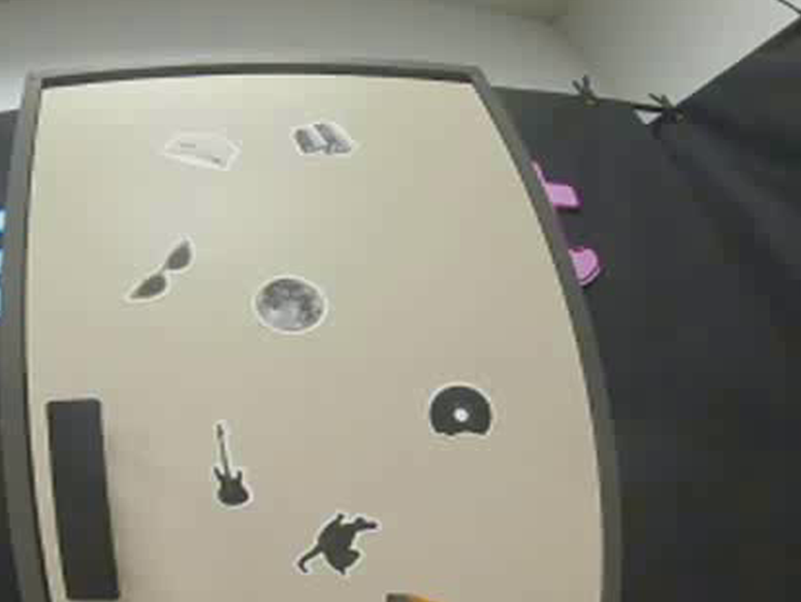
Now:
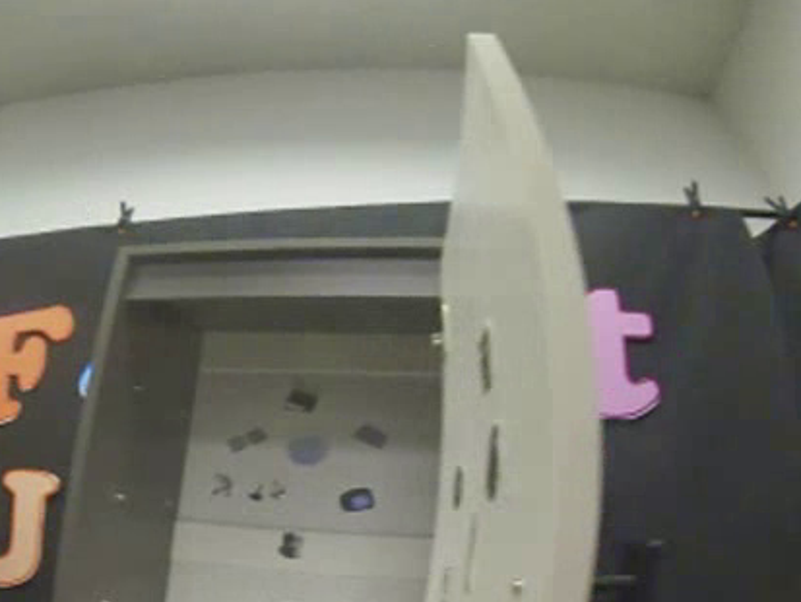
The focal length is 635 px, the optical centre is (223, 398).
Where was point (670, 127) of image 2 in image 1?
[522, 44]
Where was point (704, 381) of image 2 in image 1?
[632, 251]
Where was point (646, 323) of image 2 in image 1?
[571, 194]
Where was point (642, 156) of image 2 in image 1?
[498, 62]
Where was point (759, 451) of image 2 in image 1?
[701, 317]
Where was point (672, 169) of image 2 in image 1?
[541, 71]
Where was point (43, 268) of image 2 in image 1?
out of view
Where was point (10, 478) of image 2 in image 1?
out of view
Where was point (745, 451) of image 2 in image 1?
[689, 317]
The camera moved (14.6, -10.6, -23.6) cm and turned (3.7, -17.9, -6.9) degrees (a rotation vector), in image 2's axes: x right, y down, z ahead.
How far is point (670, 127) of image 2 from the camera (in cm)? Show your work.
In image 1: (522, 44)
Lens distortion: too large to triangulate
Depth by eye ~ 156.9 cm
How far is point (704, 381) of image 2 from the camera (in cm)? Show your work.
In image 1: (632, 251)
Lens distortion: too large to triangulate
Depth by eye ~ 90.6 cm
